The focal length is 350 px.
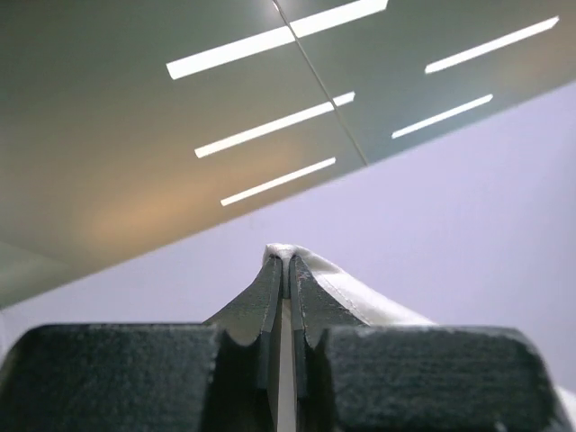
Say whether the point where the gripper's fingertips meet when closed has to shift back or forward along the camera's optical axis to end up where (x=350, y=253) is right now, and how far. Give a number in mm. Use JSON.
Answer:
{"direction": "forward", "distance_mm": 427}

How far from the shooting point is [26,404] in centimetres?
2.9

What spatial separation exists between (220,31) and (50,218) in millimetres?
474

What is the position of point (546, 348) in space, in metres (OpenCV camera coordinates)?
(0.400, 0.198, 0.543)

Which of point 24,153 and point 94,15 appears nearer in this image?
point 24,153

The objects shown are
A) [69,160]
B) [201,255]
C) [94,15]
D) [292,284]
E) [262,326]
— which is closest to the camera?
[262,326]

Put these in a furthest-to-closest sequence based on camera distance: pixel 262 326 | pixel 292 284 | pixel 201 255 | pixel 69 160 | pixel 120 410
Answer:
pixel 69 160 → pixel 201 255 → pixel 292 284 → pixel 262 326 → pixel 120 410

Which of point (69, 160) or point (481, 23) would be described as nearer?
point (69, 160)

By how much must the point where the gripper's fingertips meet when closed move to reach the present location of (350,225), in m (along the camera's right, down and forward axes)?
(0.103, -0.011, 0.440)

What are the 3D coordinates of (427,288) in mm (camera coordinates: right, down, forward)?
(220, 107, 565)

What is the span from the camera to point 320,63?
0.668m

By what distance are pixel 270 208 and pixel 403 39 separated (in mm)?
440

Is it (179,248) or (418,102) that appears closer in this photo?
(179,248)

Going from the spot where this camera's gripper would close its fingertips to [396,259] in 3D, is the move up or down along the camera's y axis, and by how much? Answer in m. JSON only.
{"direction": "down", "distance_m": 0.045}

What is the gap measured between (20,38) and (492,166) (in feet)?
3.083

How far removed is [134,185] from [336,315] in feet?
2.026

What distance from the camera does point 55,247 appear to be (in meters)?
0.597

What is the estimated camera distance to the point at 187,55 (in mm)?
685

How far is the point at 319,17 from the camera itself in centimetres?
70.8

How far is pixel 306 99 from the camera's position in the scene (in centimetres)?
66.7

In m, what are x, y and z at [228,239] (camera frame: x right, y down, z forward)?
(-0.100, 0.030, 0.575)

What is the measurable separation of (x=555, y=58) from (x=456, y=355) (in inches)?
35.56

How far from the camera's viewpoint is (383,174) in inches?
24.20

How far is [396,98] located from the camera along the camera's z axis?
658 millimetres

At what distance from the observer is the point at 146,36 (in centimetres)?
69.7

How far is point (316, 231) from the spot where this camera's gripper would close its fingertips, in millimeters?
438
